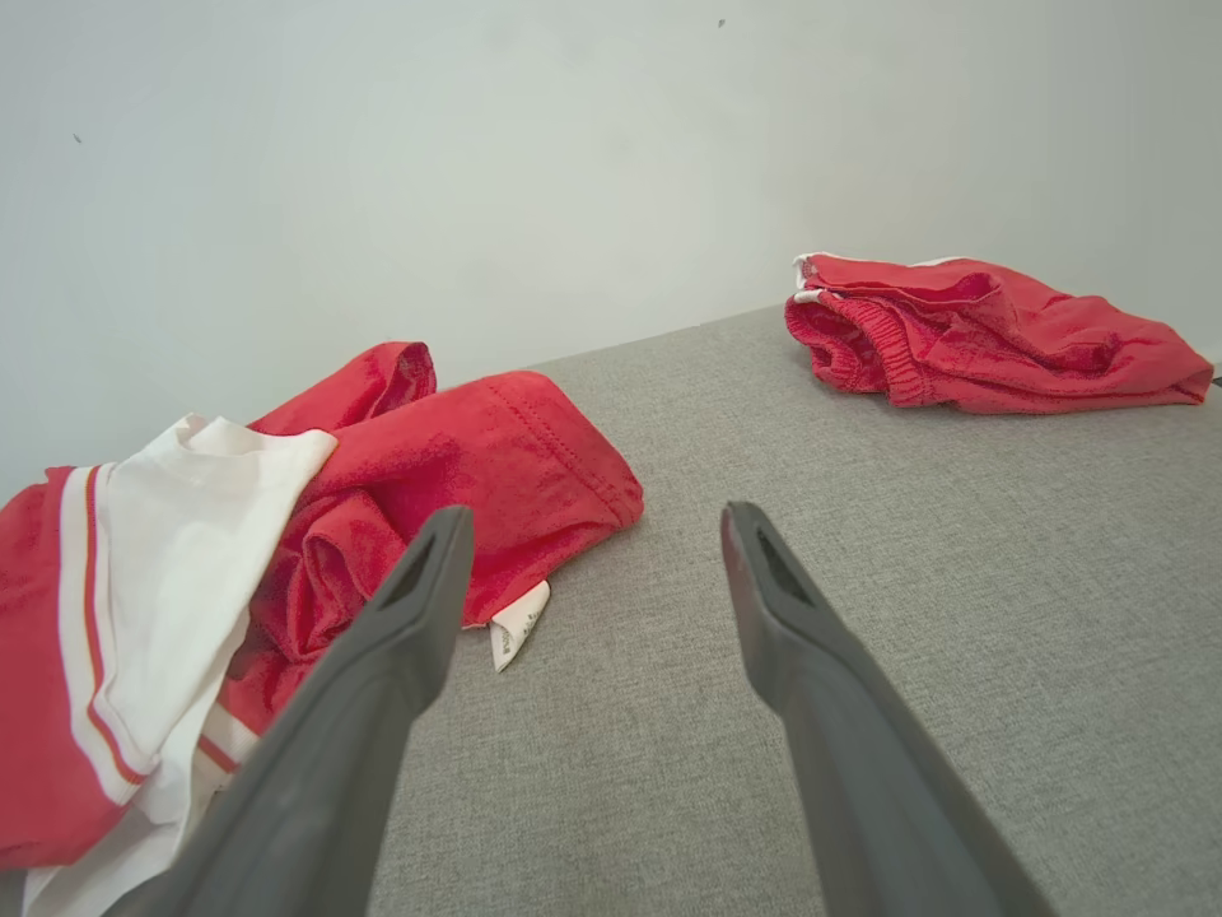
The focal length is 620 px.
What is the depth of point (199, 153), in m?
0.537
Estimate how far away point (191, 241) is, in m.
0.569
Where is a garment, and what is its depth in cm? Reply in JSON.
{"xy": [950, 333], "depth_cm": 28.3}
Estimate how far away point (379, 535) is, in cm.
22.3
